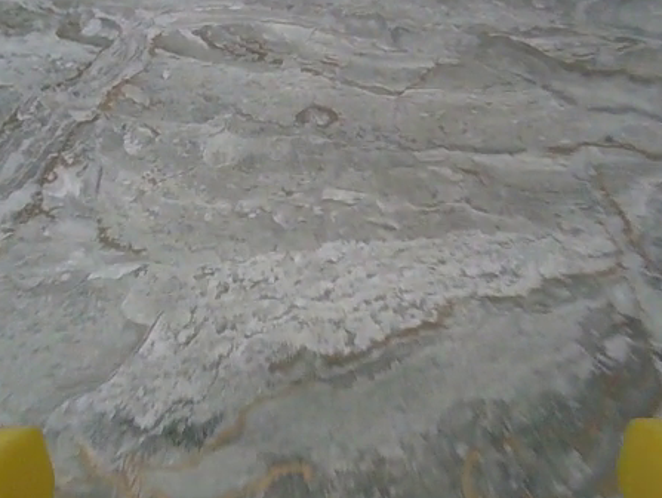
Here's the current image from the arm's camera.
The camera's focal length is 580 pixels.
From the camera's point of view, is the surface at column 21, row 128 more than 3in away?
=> yes
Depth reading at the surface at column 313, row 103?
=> 8.2in
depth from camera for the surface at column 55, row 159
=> 7.6in
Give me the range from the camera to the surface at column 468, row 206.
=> 7.3in
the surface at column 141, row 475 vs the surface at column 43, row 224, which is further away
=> the surface at column 43, row 224
